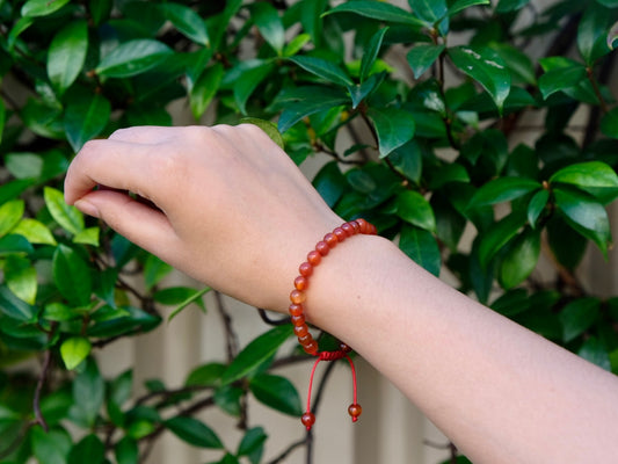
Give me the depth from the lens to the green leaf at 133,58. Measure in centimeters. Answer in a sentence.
Looking through the camera, the green leaf at 133,58 is about 60.3 centimetres away.

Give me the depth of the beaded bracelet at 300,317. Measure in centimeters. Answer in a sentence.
Looking through the camera, the beaded bracelet at 300,317 is about 47.6 centimetres away.

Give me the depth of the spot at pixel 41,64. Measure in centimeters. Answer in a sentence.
Looking through the camera, the spot at pixel 41,64 is about 63.2 centimetres away.

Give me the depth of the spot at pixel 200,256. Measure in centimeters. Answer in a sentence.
Looking through the camera, the spot at pixel 200,256 is about 47.5 centimetres away.

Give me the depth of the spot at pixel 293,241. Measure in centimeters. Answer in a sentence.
Looking through the camera, the spot at pixel 293,241 is about 47.3 centimetres away.

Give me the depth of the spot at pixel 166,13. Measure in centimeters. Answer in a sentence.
Looking through the camera, the spot at pixel 166,13 is about 63.2 centimetres away.

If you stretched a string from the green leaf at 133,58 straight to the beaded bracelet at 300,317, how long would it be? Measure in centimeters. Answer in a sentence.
The beaded bracelet at 300,317 lies at a distance from the green leaf at 133,58 of about 19.9 centimetres.

